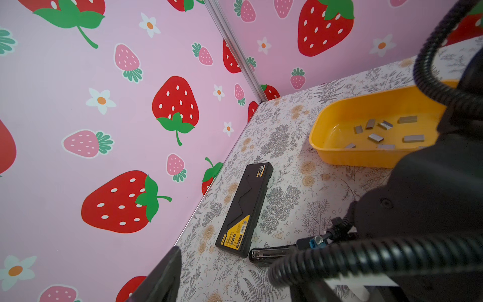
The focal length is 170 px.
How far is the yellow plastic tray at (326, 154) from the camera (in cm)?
37.8
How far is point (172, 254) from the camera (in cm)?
8.5
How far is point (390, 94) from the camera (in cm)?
36.2
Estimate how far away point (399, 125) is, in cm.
36.6
